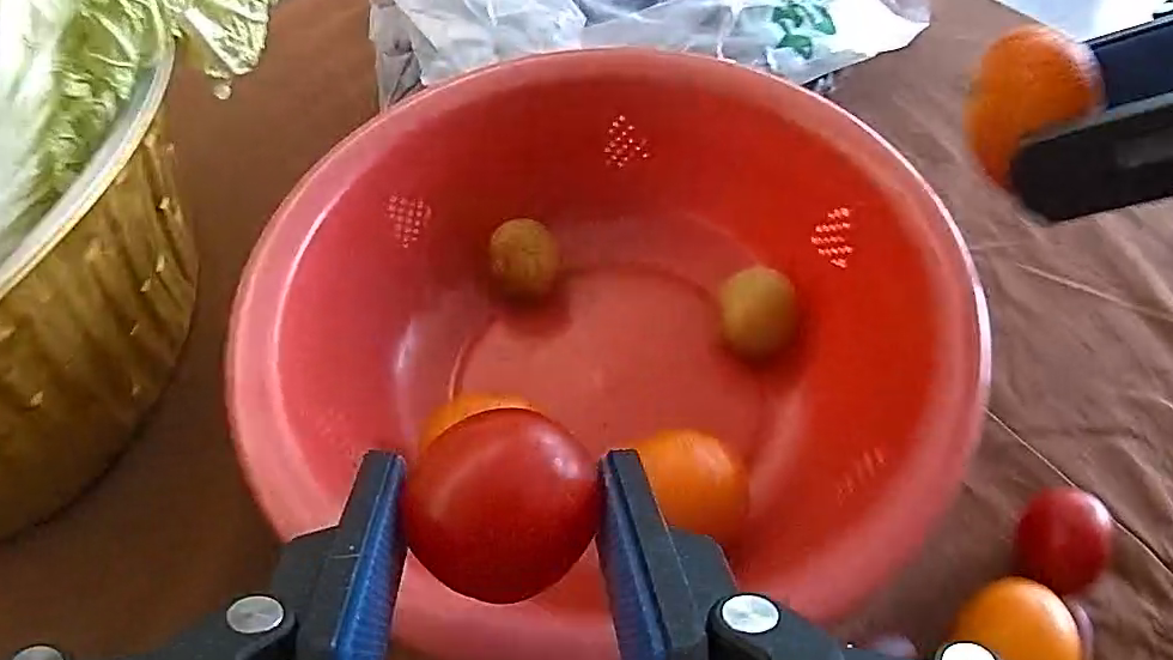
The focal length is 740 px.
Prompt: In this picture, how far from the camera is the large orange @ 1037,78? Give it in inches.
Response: 4.6 in from the camera.

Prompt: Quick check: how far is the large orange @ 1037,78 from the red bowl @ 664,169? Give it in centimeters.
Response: I get 13.9 cm.

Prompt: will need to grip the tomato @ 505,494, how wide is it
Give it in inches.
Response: Approximately 1.1 in.

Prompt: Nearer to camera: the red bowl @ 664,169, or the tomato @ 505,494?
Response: That's the tomato.

